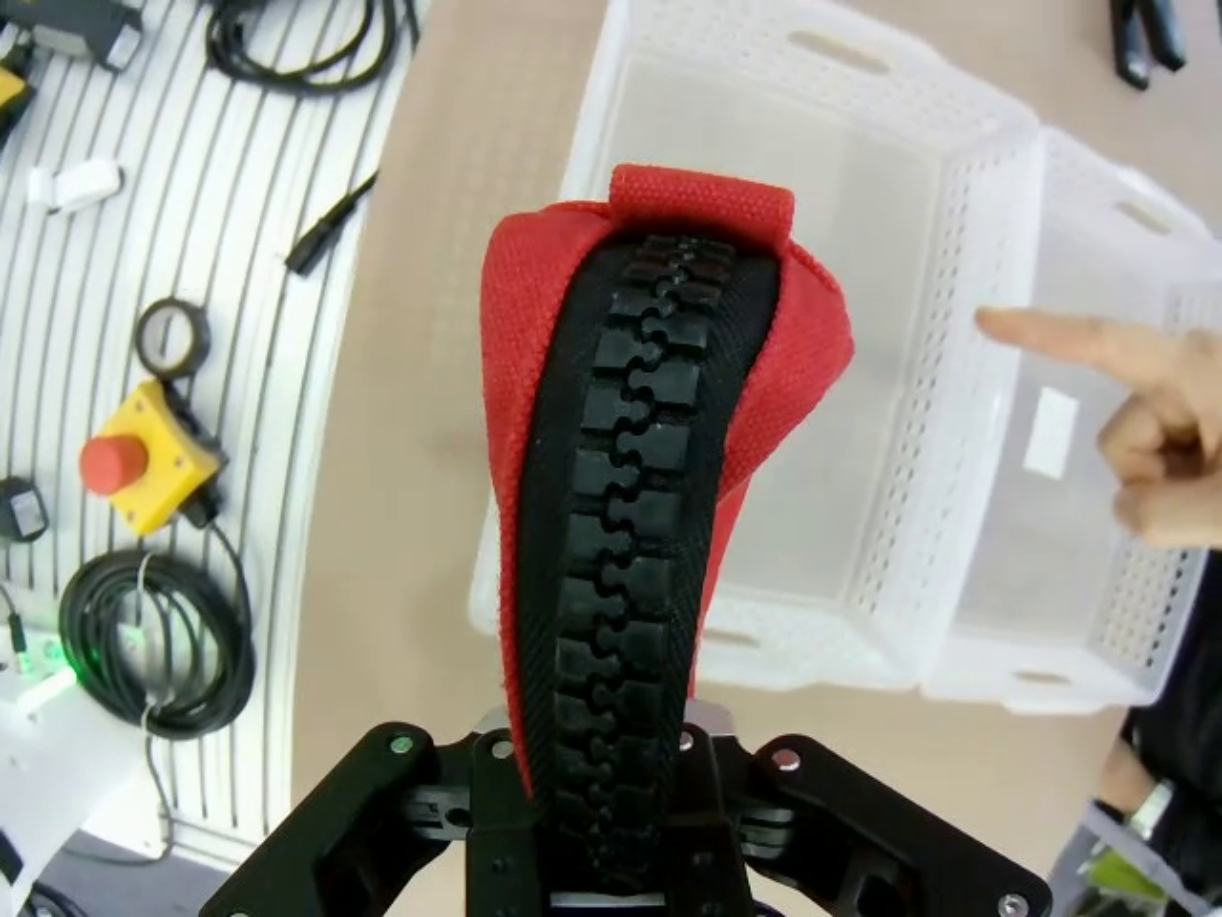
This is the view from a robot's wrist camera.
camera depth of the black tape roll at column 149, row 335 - 41.0 cm
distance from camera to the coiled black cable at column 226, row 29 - 38.3 cm
